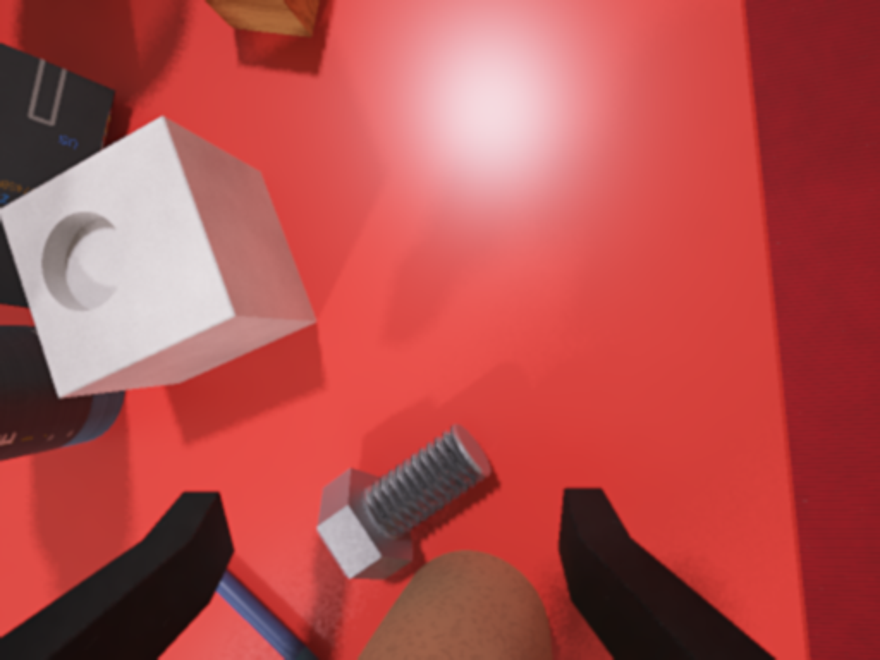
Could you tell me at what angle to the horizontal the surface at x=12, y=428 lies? 90 deg
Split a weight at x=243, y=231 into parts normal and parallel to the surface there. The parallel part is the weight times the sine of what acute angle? 90 deg
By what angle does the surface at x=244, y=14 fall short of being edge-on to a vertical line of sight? 0 deg
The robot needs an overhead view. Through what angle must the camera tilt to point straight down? 12 deg
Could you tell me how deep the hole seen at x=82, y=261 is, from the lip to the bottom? 0.8 cm
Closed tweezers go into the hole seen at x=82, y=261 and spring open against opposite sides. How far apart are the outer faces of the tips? 3.0 cm
